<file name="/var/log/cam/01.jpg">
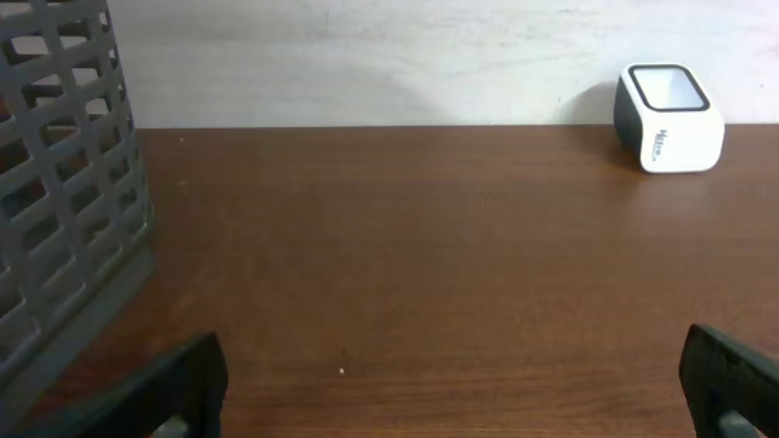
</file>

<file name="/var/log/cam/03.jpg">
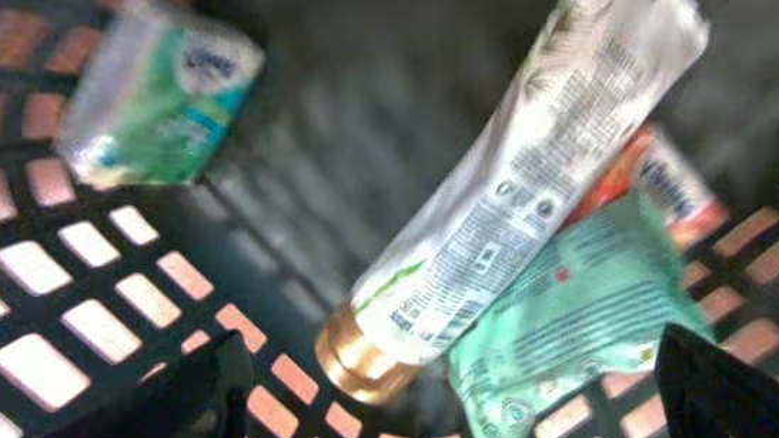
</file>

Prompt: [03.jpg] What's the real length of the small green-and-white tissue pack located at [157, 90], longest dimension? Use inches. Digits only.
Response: 3.1

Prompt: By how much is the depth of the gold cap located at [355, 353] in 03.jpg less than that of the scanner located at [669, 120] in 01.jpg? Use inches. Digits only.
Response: 11.8

